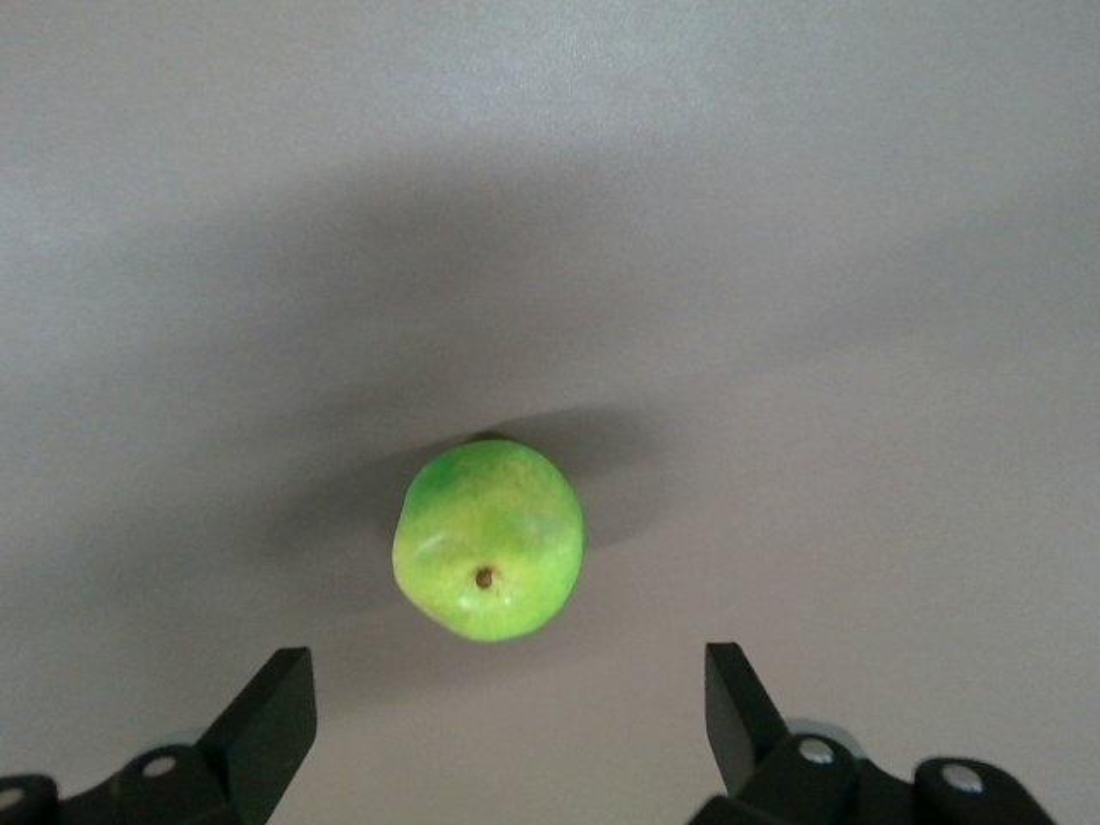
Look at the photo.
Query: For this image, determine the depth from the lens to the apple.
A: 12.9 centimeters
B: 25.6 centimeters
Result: B
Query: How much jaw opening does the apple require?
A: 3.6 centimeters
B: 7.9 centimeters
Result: B
